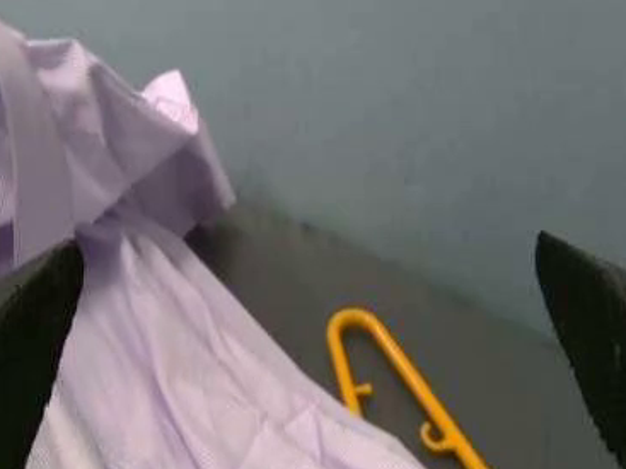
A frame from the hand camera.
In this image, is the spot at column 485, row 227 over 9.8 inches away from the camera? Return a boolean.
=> True
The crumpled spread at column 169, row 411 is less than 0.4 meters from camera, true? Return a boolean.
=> True
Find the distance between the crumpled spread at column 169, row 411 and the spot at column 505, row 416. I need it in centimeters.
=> Close to 28.8 centimeters.
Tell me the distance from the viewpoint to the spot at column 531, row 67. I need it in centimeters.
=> Depth: 52.2 centimeters.
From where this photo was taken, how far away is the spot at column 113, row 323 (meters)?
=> The spot at column 113, row 323 sits about 0.354 meters away.
